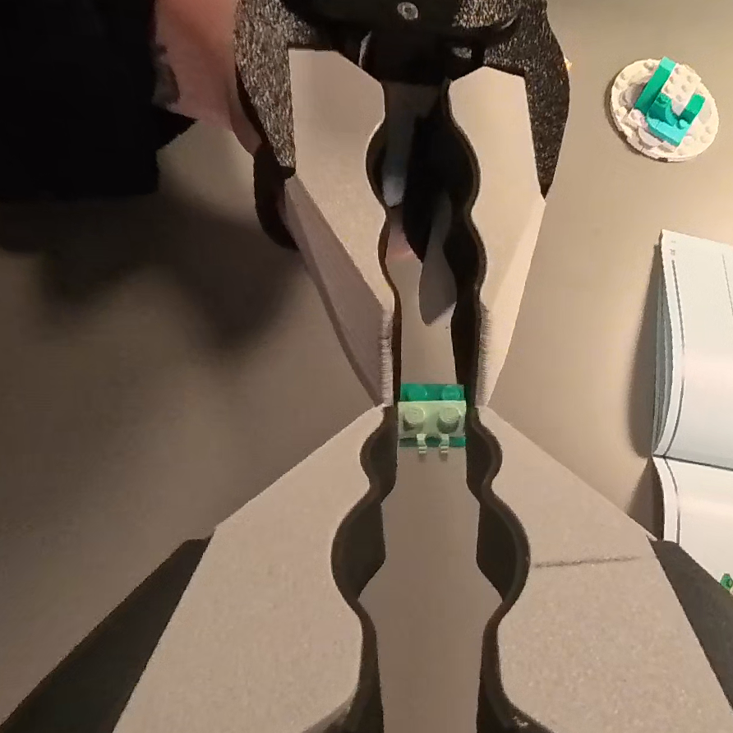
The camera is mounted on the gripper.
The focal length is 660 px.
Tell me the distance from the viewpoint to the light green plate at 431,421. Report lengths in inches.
About 6.0 in.
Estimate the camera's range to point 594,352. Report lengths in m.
About 0.323 m.
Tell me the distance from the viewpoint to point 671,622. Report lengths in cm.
About 7.4 cm.
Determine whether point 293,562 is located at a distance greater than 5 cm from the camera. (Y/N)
Y.
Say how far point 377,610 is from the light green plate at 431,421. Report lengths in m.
About 0.147 m.
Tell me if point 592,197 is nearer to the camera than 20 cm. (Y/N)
N.
